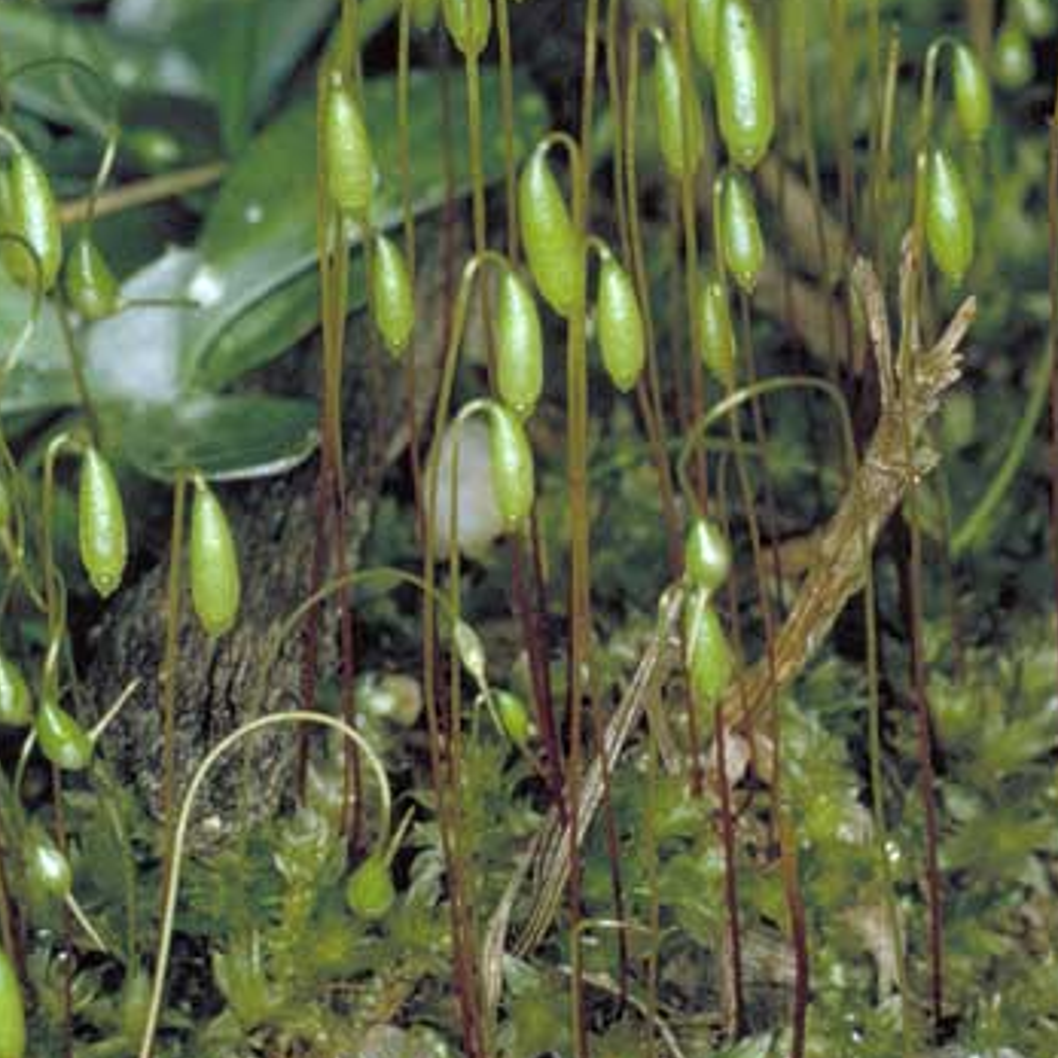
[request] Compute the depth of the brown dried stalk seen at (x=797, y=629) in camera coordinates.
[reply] 78 millimetres.
